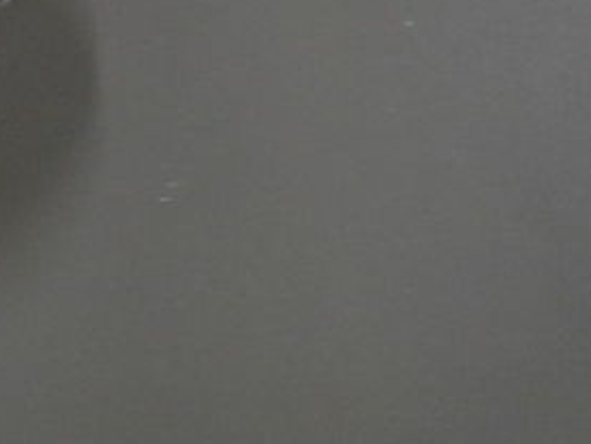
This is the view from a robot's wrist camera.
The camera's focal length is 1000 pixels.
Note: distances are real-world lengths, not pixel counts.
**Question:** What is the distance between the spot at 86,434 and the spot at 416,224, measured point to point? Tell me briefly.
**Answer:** It comes to 6.1 inches.

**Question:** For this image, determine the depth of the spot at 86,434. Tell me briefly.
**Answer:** I'd say 14.7 inches.

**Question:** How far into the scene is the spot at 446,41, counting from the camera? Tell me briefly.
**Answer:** Approximately 17.4 inches.

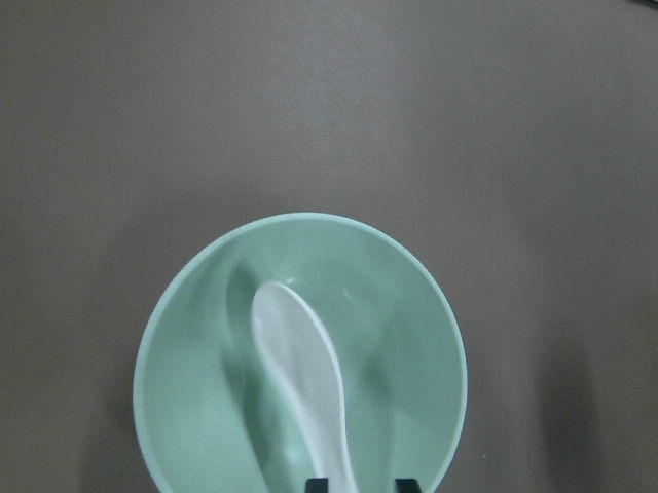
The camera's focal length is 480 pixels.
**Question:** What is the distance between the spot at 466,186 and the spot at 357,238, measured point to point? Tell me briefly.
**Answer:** It comes to 4.7 inches.

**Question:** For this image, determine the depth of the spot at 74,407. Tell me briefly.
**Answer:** I'd say 8.2 inches.

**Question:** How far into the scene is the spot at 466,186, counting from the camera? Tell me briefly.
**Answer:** Approximately 11.8 inches.

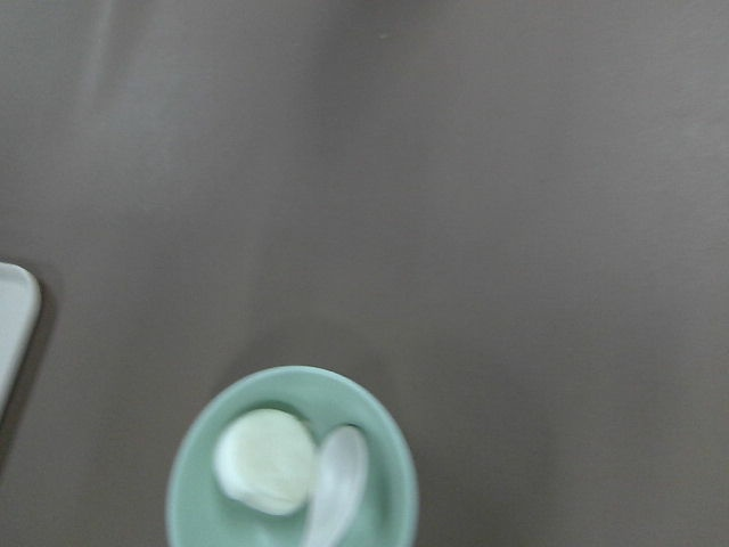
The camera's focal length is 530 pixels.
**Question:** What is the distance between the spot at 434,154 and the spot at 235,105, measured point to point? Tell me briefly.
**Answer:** It comes to 6.7 inches.

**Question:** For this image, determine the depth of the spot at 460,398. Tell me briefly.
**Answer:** I'd say 12.2 inches.

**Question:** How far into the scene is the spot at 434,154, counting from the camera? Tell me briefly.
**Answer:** Approximately 14.1 inches.

